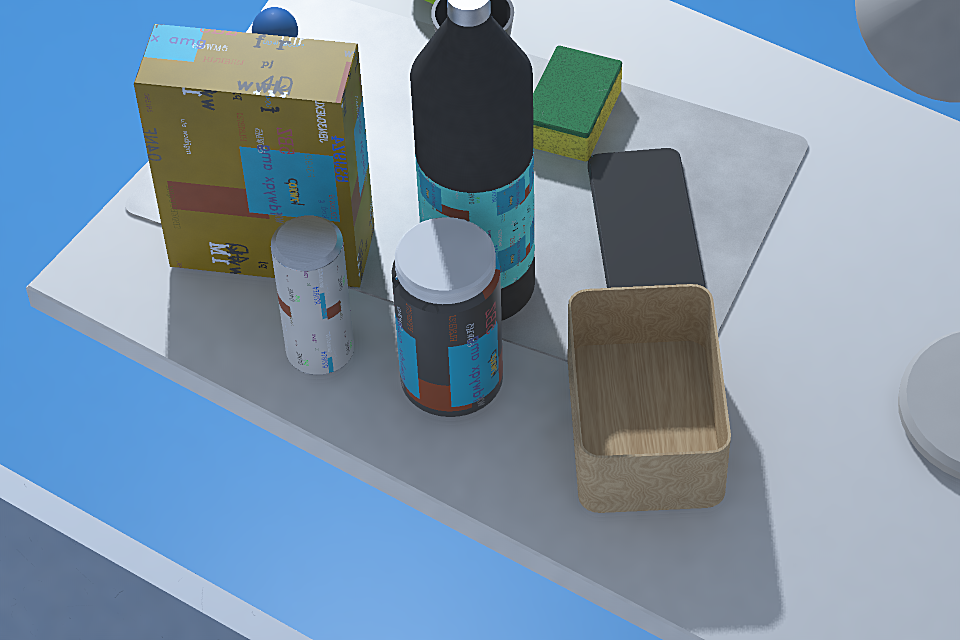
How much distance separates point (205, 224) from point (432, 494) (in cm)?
28.5

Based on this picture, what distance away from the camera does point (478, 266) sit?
1694mm

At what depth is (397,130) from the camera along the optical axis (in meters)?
1.981

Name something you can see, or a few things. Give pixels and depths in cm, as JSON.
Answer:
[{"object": "phone", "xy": [644, 219], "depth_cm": 190.2}, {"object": "sponge", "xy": [574, 101], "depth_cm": 194.9}]

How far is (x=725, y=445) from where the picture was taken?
1.687 metres

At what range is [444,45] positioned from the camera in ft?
5.429

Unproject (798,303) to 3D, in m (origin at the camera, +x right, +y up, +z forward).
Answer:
(0.250, 0.013, 1.859)

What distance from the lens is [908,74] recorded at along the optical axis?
1.580m

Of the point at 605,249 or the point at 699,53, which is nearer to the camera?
the point at 605,249

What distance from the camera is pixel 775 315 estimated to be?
1852mm

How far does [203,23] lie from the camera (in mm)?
3394

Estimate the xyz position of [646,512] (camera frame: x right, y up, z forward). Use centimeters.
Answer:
(12.2, -14.1, 174.0)

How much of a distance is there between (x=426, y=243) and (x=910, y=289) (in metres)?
0.409

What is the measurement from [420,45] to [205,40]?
0.326 m

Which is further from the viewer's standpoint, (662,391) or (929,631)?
(662,391)

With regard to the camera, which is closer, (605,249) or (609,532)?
(609,532)

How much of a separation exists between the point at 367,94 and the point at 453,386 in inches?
13.88

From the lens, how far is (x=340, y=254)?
1.735 meters
